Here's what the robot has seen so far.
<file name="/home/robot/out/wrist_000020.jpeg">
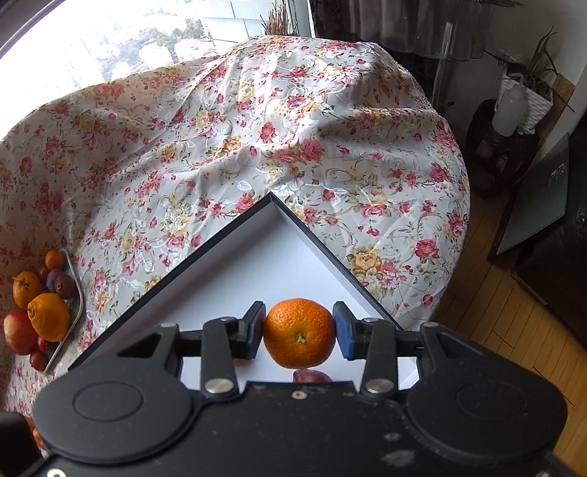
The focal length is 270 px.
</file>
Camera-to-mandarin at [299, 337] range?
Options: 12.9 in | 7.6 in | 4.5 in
4.5 in
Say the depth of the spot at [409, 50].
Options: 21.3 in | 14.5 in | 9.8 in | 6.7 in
14.5 in
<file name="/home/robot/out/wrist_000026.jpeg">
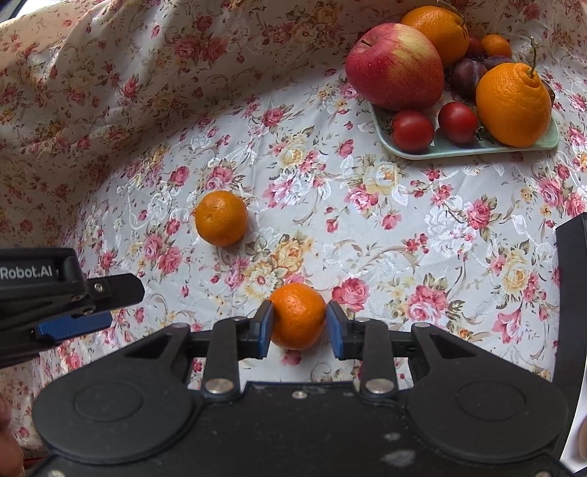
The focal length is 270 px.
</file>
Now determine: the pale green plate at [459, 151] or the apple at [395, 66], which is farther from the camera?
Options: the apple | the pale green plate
the pale green plate
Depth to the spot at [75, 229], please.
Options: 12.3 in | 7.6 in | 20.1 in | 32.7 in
12.3 in
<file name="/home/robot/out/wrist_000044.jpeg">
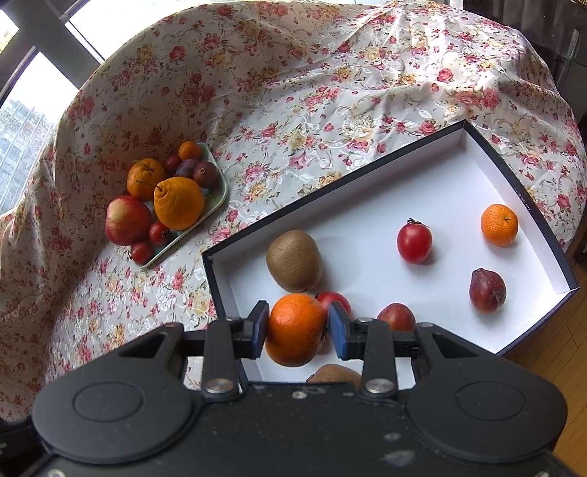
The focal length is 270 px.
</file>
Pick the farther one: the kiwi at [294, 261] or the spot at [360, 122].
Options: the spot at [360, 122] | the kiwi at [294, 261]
the spot at [360, 122]
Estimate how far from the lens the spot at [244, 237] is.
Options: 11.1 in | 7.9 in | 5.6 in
11.1 in
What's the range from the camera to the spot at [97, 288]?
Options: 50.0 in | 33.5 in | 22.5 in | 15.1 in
15.1 in
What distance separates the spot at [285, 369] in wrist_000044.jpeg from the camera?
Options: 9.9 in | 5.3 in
9.9 in
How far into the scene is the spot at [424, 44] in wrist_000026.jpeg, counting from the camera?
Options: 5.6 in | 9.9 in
5.6 in
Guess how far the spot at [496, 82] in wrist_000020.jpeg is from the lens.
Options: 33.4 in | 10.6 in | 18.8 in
18.8 in
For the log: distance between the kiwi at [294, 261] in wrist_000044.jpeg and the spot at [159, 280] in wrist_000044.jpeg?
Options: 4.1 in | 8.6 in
8.6 in
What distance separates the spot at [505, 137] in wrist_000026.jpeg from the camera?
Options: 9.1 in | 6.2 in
6.2 in
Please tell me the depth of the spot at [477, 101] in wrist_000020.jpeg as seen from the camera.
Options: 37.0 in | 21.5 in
21.5 in
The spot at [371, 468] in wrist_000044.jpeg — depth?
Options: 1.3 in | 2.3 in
1.3 in
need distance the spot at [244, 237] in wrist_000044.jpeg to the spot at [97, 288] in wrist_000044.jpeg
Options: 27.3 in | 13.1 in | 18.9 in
13.1 in
